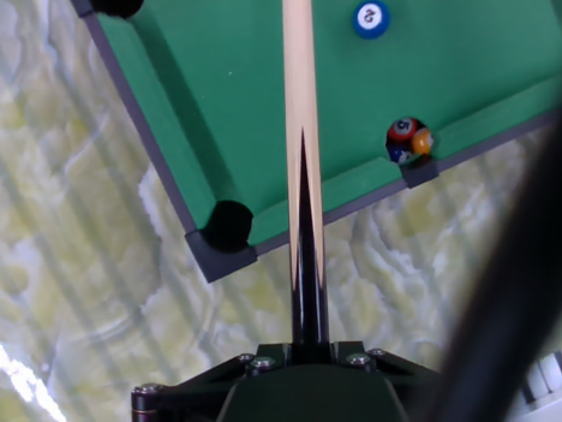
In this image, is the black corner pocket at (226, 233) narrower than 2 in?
Yes.
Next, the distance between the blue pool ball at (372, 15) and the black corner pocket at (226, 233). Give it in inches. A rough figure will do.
~7 in.
